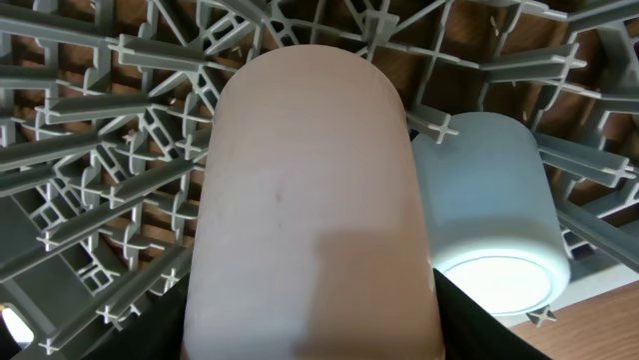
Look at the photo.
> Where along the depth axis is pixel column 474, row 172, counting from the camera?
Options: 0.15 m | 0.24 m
0.15 m
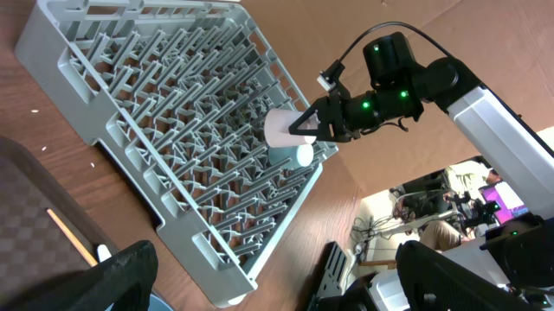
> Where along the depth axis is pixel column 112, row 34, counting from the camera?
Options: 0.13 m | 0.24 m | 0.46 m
0.46 m
